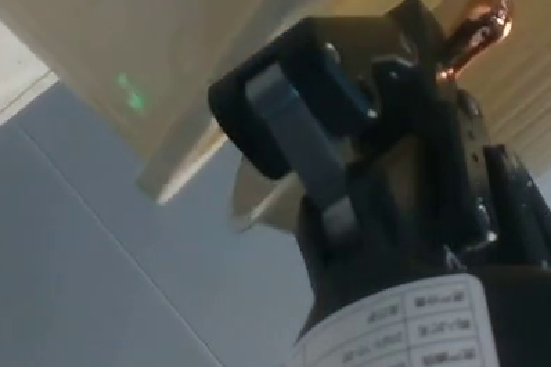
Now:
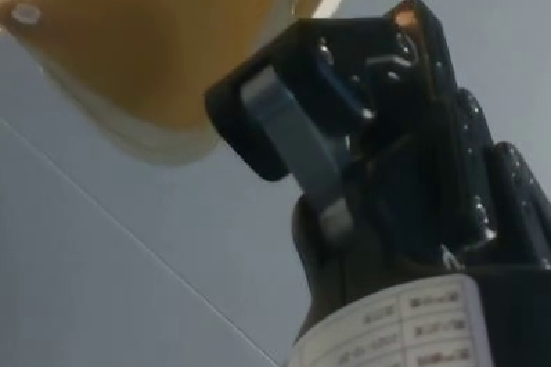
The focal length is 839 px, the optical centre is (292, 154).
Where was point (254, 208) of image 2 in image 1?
[258, 252]
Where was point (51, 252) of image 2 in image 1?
[50, 265]
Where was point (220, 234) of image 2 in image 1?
[221, 272]
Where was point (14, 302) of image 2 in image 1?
[3, 309]
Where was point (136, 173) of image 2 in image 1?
[147, 201]
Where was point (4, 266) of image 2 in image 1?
out of view
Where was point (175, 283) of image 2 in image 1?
[168, 313]
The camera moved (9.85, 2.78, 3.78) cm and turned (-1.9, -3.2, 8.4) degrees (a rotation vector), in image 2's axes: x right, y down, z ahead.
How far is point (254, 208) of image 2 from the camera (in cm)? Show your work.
Match in image 1: (258, 252)
Lens distortion: small
With the camera's turn undone = (258, 252) rotated by (1.9, 3.2, -8.4) degrees = (317, 224)
Disparity in x = 317 − 254 = 63 px
Pixels from centre = 317 − 292 = 25 px
Depth = (focal length × move right − pixels from centre × move ahead) / disparity = (839 × 9.85 − 25 × 3.78) / 63 = (8264.15 − 94.5) / 63 = 8169.65 / 63 = 129.7 cm
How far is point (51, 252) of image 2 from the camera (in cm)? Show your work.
Match in image 1: (50, 265)
Lens distortion: small
With the camera's turn undone = (50, 265) rotated by (1.9, 3.2, -8.4) degrees = (117, 266)
Disparity in x = 117 − 51 = 66 px
Pixels from centre = 117 − 292 = -175 px
Depth = (focal length × move right − pixels from centre × move ahead) / disparity = (839 × 9.85 − (-175) × 3.78) / 66 = (8264.15 − (-661.5)) / 66 = 8925.65 / 66 = 135.2 cm
